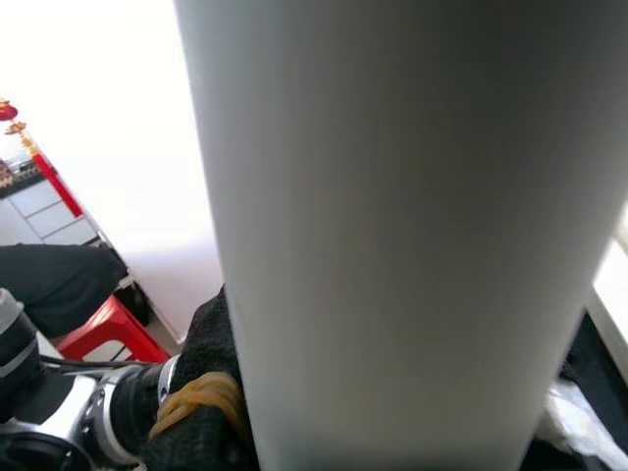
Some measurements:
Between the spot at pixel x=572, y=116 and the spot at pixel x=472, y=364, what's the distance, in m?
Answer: The distance is about 0.035 m.
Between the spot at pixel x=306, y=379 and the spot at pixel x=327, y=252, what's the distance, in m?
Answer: The distance is about 0.022 m.
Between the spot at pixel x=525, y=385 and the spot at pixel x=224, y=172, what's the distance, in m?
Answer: The distance is about 0.056 m.
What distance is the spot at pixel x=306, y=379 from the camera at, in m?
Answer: About 0.061 m from the camera.
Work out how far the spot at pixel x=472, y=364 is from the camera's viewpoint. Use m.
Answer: 0.057 m or so.
